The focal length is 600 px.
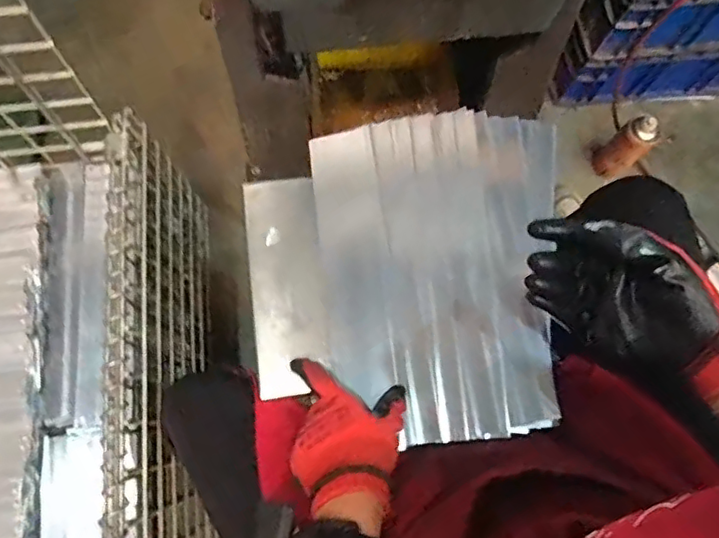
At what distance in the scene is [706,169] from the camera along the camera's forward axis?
1.25 m

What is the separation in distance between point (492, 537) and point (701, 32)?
1.08m

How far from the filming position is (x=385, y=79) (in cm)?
121.2

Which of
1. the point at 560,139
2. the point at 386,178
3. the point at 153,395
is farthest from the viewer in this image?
the point at 560,139

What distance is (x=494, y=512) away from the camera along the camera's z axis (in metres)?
0.41

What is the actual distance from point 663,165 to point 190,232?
3.156 ft

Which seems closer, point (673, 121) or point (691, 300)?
point (691, 300)

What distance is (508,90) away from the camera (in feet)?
2.88

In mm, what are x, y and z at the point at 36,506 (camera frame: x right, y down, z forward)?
(-370, 273, 686)

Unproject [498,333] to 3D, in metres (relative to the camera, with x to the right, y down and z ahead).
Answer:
(0.133, 0.062, 0.573)

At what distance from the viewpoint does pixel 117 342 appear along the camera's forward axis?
0.65 m

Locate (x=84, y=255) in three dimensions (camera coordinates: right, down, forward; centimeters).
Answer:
(-35.2, -1.7, 76.6)

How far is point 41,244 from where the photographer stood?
756mm

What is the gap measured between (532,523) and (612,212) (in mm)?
376

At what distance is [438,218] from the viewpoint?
0.60m

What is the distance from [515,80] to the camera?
864 millimetres

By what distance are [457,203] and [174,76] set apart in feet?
2.86

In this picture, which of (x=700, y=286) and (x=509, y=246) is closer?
(x=700, y=286)

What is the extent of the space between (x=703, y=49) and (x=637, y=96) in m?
0.14

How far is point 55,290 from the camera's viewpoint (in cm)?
76.7

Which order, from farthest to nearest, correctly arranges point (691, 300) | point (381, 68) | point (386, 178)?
point (381, 68)
point (386, 178)
point (691, 300)

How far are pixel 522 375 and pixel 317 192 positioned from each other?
10.87 inches

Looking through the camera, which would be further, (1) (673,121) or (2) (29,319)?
(1) (673,121)
